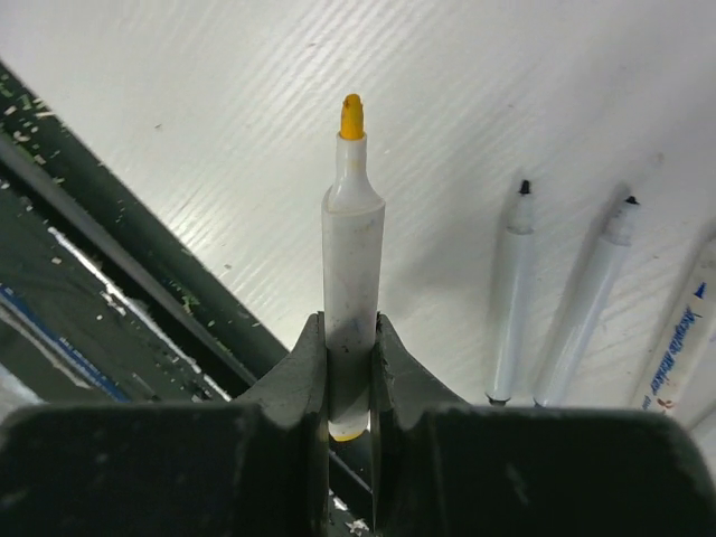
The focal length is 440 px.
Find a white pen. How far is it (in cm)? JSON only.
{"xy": [583, 312], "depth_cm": 14.5}
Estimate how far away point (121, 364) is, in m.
0.227
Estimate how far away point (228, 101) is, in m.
0.152
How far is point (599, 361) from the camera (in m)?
0.154
